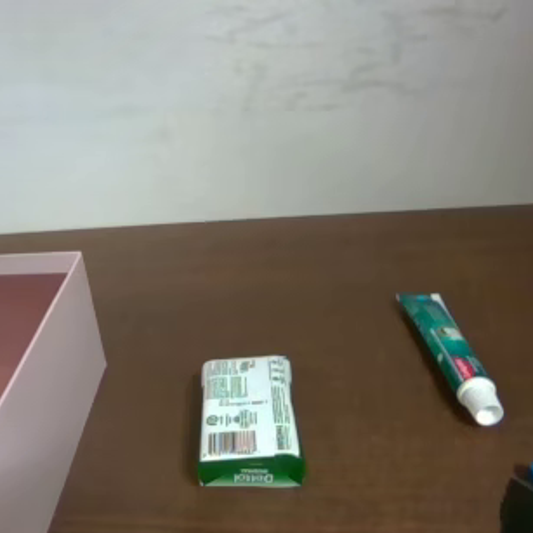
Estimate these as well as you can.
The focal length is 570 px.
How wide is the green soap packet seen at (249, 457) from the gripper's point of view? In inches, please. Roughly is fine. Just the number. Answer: 2
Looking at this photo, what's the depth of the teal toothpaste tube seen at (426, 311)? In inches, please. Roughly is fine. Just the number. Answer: 16
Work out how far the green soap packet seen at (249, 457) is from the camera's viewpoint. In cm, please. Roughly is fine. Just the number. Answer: 29
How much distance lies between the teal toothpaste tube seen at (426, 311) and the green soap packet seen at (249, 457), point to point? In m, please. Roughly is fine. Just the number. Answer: 0.20
